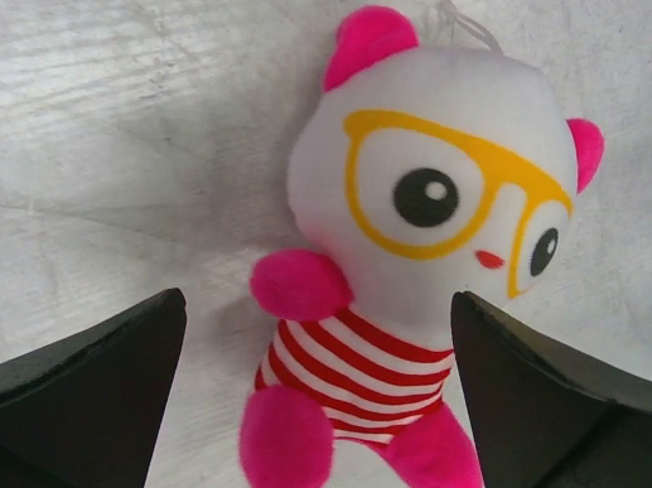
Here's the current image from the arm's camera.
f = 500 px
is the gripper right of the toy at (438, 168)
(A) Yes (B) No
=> B
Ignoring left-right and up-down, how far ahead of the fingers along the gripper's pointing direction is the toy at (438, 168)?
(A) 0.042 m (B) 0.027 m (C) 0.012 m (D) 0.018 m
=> A
